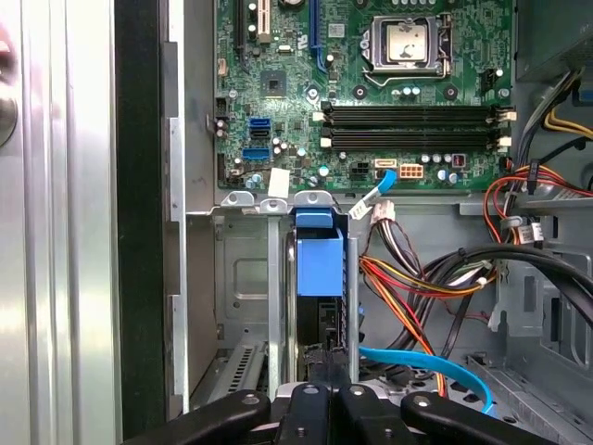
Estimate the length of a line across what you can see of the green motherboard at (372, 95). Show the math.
Actual size ≈ 24.2 cm
Edges: (216, 95), (509, 95)
Apparent size = 509 - 216 = 293 px
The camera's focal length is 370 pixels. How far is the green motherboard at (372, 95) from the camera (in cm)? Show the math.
Distance = focal length × actual size / apparent size = 370 × 24.2 / 293 = 30.6 cm
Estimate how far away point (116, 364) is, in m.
0.331
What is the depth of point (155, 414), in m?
0.154
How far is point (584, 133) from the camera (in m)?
0.253
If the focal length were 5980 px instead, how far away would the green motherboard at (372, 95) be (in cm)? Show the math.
Distance = focal length × actual size / apparent size = 5980 × 24.2 / 293 = 493.9 cm
